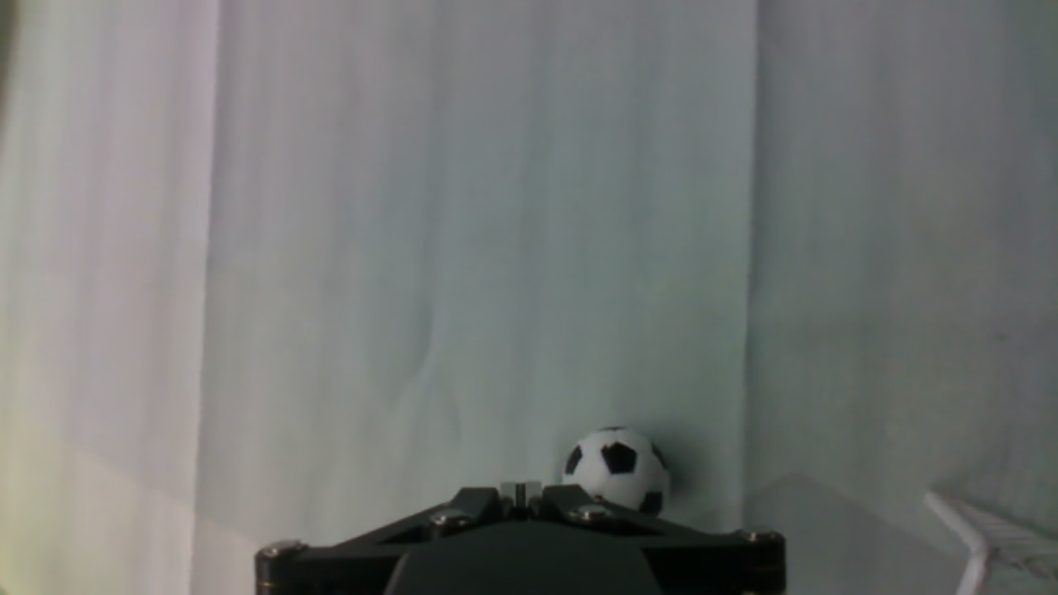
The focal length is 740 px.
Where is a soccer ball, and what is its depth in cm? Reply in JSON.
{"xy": [615, 463], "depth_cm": 23.7}
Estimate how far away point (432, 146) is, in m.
0.29
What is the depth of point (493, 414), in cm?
27.6
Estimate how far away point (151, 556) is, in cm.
30.7
